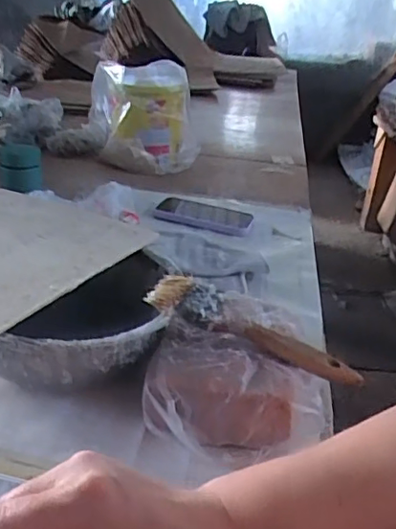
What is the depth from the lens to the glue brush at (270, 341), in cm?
45.2
